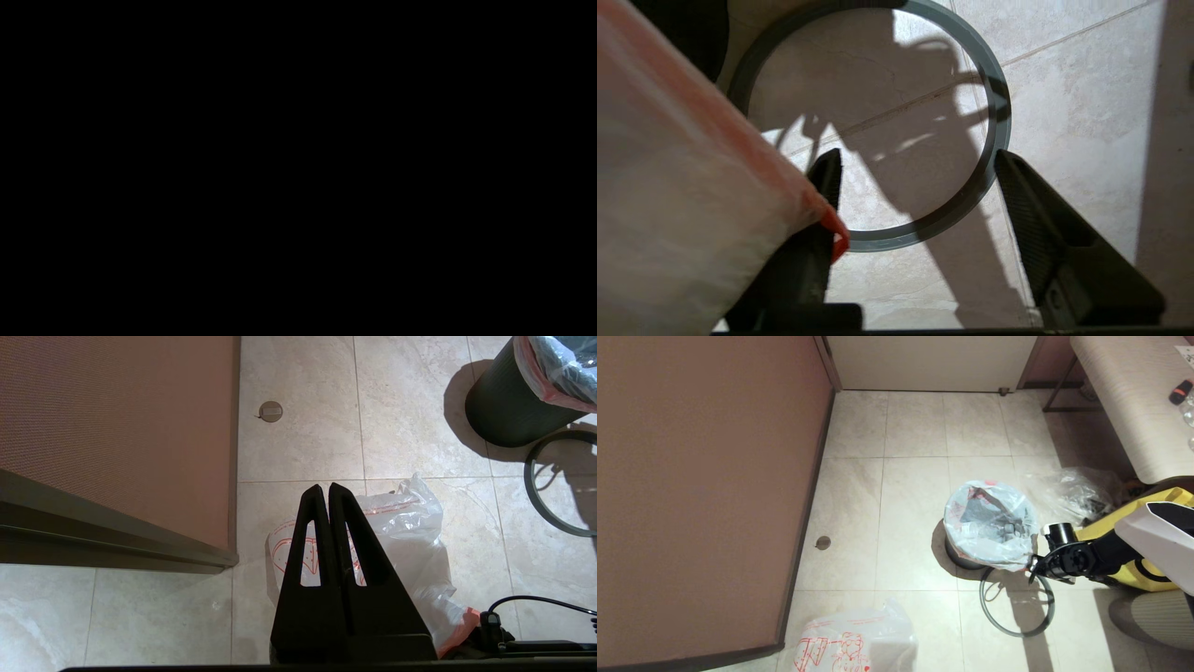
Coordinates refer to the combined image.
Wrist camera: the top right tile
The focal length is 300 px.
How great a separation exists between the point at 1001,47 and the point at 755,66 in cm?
20.0

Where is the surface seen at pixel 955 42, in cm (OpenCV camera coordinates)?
(4.9, -10.3, 24.5)

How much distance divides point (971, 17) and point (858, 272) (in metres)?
0.305

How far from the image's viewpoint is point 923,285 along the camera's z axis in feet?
1.339

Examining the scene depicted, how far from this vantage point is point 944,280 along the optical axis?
409 mm

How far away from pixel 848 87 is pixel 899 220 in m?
0.159

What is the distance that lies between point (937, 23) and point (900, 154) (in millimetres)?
120

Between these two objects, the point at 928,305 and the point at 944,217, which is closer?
the point at 944,217

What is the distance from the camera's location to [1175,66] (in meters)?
0.288

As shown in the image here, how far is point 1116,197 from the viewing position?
0.377 m

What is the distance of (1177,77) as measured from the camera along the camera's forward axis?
0.296m

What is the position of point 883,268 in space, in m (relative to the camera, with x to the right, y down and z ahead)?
(-0.015, 0.126, 0.378)

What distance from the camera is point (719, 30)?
0.212 metres

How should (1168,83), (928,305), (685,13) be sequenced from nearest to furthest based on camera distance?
(685,13) → (1168,83) → (928,305)

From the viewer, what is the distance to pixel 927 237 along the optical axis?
0.350 metres

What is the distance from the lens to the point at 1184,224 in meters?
0.430

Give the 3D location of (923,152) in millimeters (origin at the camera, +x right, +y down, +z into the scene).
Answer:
(27, -16, 297)

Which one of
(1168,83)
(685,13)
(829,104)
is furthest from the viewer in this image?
(1168,83)

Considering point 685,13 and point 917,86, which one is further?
point 917,86

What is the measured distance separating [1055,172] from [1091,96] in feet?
0.292

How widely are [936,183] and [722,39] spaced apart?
22.6 centimetres

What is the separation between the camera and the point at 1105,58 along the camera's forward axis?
27.2cm

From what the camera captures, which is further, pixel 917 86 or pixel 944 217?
pixel 944 217
